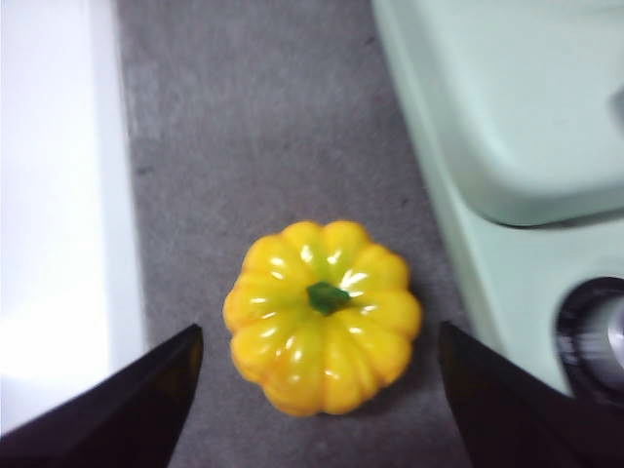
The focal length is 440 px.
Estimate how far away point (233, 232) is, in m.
0.226
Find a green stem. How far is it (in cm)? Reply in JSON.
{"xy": [328, 297], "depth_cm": 16.0}
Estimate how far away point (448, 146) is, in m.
0.169
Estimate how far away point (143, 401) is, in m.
0.089
